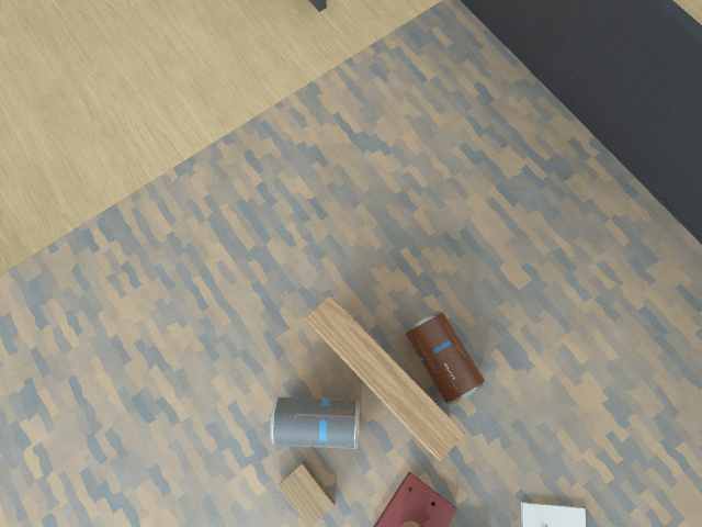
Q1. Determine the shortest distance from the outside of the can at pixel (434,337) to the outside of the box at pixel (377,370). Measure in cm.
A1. 2.0 centimeters

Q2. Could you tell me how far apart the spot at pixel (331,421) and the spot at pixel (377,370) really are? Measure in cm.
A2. 11.3 centimeters

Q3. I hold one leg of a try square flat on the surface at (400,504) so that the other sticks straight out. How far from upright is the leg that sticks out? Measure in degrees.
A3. 0°

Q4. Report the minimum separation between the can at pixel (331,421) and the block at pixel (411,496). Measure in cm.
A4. 8.2 centimeters

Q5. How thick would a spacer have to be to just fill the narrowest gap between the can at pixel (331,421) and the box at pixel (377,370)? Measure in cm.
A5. 2.5 centimeters

